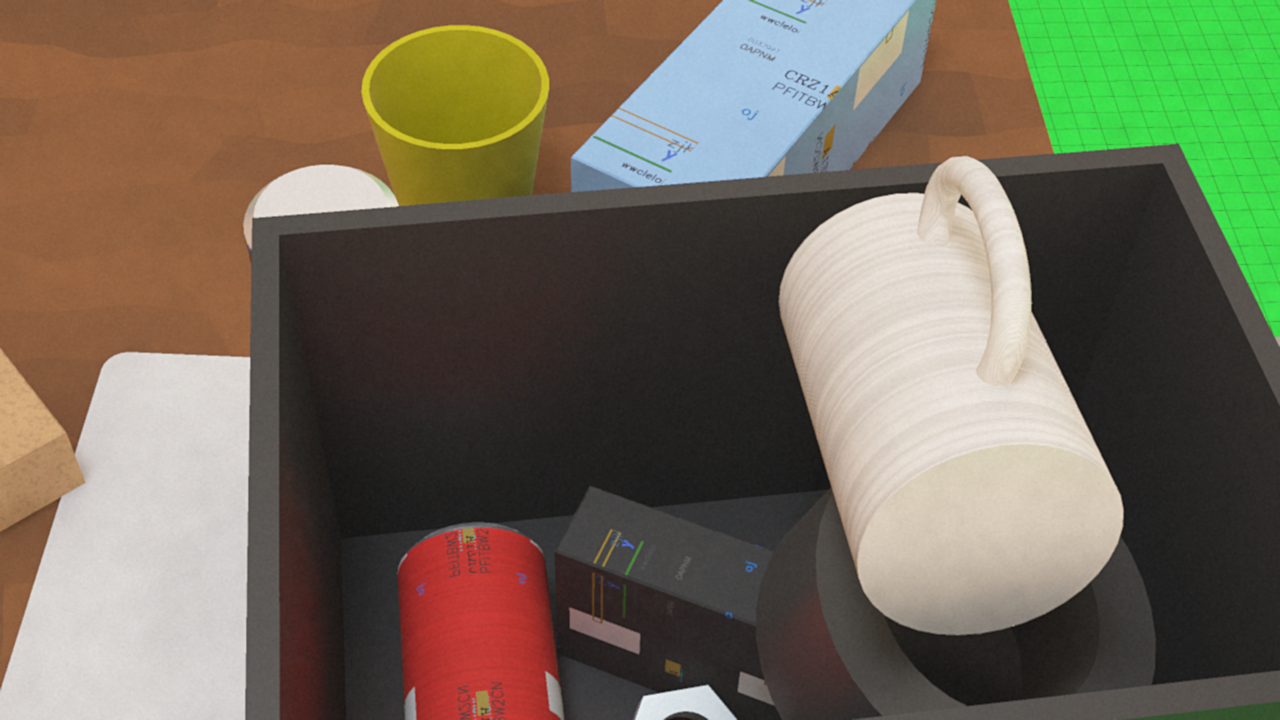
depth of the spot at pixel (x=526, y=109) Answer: around 728 mm
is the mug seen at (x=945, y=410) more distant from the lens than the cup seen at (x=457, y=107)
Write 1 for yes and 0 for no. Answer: 0
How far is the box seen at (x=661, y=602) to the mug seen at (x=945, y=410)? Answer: around 157 mm
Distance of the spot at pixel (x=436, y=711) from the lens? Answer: around 546 mm
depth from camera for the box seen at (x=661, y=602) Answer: around 559 mm
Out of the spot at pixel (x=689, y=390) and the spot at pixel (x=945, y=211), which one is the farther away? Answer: the spot at pixel (x=689, y=390)
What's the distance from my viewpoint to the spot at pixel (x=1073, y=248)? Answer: around 574 mm
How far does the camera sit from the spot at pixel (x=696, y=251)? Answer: around 549 mm
